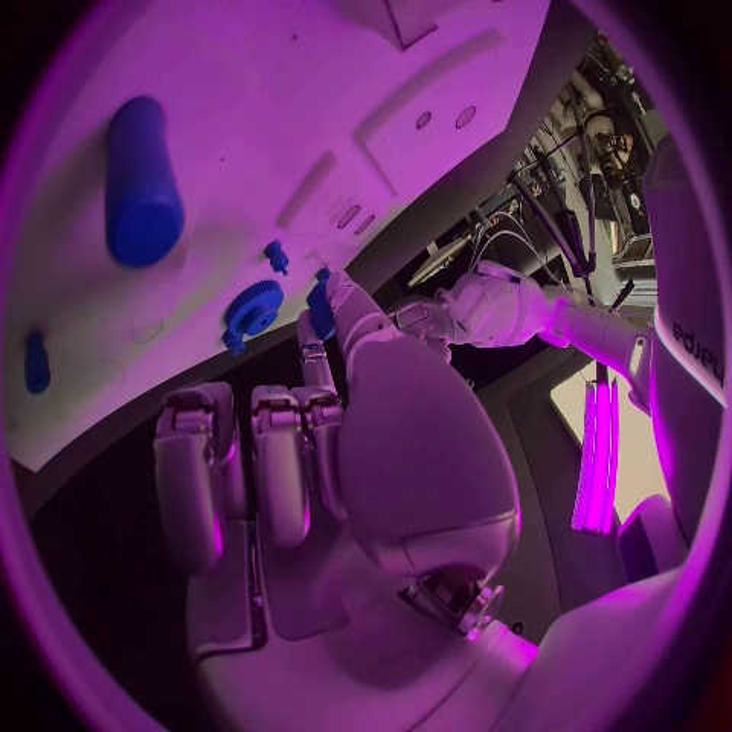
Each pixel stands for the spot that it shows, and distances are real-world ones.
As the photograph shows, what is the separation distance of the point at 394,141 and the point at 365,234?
0.367ft

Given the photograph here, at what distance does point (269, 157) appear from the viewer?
0.073 meters

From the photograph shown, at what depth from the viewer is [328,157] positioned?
0.095 metres

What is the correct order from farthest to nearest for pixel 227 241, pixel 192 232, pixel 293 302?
pixel 293 302, pixel 227 241, pixel 192 232

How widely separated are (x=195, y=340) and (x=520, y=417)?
2.667 metres

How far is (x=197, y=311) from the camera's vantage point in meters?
0.124

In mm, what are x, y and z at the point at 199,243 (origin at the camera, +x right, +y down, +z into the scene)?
(-85, -52, 81)

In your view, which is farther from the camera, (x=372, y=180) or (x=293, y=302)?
(x=293, y=302)

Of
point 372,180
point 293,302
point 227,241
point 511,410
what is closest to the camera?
point 227,241

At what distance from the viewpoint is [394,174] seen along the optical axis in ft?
0.453

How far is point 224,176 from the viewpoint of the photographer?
0.208 ft

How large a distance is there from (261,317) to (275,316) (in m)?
0.022

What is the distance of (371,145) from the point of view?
0.316ft

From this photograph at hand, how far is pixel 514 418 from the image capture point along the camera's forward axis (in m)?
1.949

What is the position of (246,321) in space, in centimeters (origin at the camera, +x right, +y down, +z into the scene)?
(-10.5, -3.3, 17.0)

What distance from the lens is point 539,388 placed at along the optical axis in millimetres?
2001

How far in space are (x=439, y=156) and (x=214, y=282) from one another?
0.692 feet

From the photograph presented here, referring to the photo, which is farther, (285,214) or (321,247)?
(321,247)

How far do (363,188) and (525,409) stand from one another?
2680 millimetres

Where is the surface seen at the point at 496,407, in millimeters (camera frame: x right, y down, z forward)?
(1744, 436, 2292)

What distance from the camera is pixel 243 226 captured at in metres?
0.098

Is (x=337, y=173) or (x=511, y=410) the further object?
(x=511, y=410)

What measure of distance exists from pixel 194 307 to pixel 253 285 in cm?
5.4
